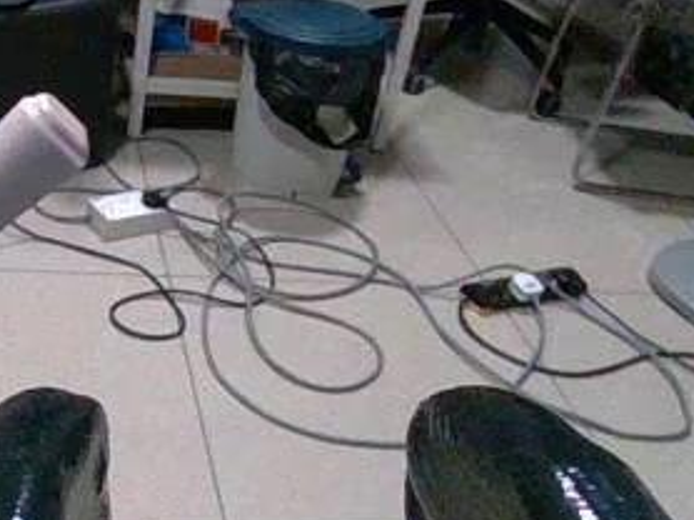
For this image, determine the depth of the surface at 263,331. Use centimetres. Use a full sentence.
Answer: In this image, the depth of the surface at 263,331 is roughly 148.6 centimetres.
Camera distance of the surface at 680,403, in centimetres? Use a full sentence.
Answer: The estimated depth of the surface at 680,403 from the camera is 155.9 centimetres.
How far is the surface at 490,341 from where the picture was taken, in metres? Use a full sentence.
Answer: The range from the camera to the surface at 490,341 is 1.596 metres.
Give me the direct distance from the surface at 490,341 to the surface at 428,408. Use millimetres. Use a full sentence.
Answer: Measured point to point, the surface at 490,341 and the surface at 428,408 are 1510 millimetres apart.
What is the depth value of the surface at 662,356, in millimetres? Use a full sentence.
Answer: Measured from the camera, the surface at 662,356 is 1665 millimetres away.
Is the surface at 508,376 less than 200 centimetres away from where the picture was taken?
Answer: Yes.
